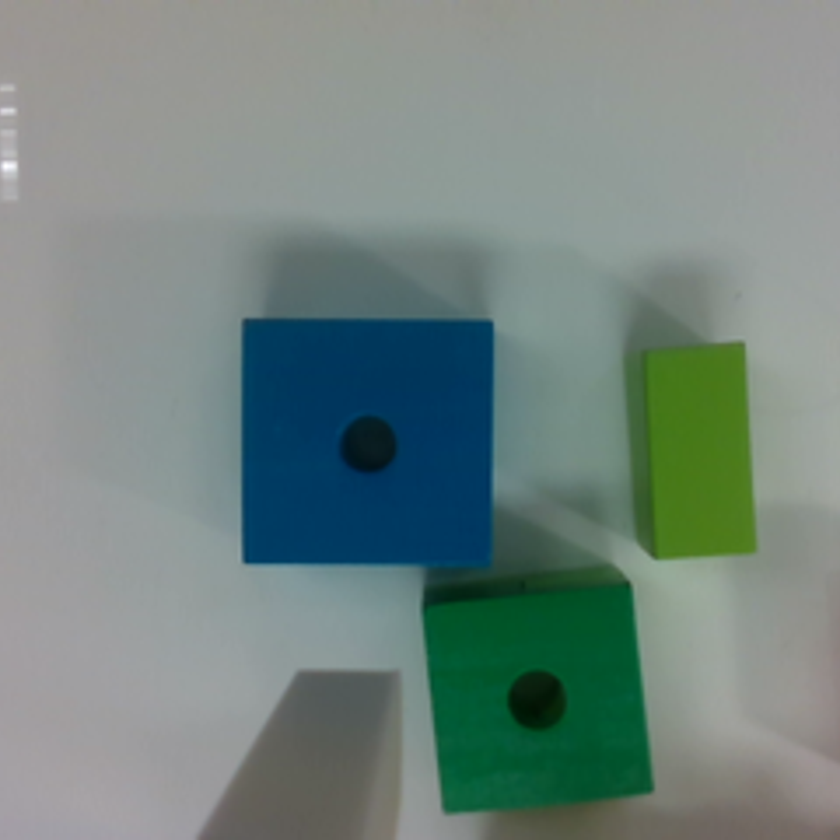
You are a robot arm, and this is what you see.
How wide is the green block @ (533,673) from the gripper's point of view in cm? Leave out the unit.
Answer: 5.8
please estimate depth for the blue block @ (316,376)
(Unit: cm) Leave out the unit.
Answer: 29.8
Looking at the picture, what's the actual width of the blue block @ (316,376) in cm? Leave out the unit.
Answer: 6.9
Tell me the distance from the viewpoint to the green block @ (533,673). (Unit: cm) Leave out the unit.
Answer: 33.0
